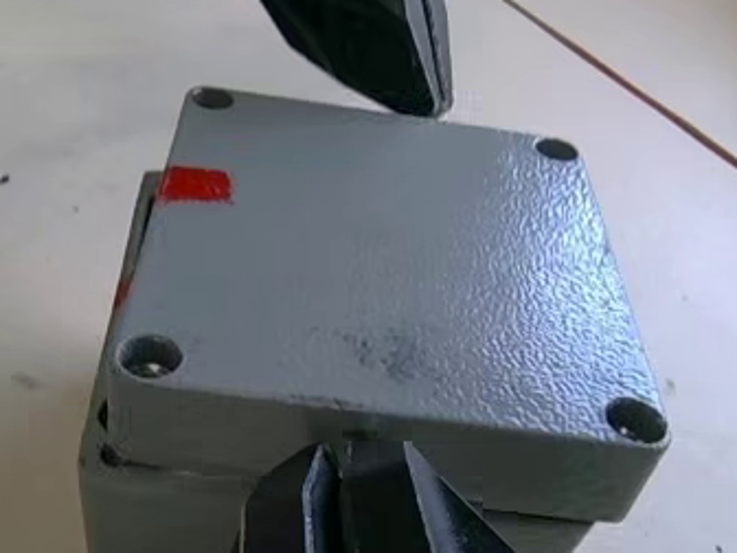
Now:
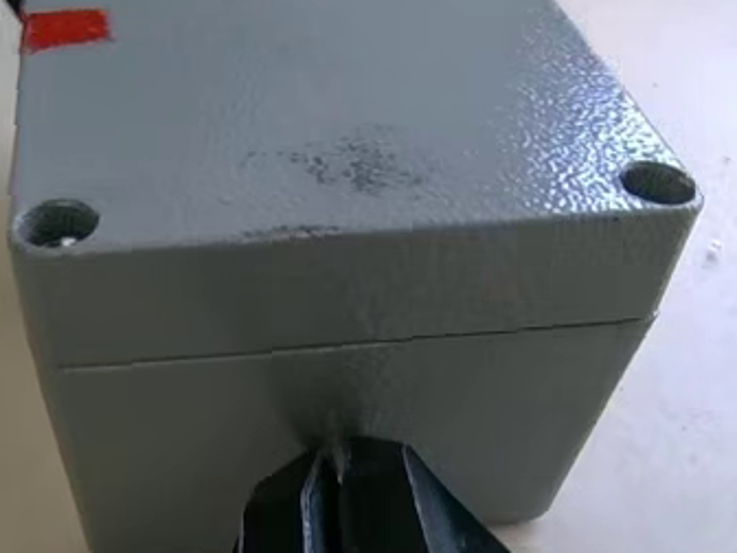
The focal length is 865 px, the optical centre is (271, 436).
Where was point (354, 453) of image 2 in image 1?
on the gripper
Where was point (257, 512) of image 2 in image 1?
on the gripper
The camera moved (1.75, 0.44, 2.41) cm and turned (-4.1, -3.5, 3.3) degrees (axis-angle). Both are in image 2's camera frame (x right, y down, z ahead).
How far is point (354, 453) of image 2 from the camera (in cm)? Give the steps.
In image 1: it moves with the camera, so can't triangulate
Depth by eye ≈ 9.6 cm
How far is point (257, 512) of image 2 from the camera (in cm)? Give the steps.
In image 1: it moves with the camera, so can't triangulate
Depth by eye ≈ 9.0 cm
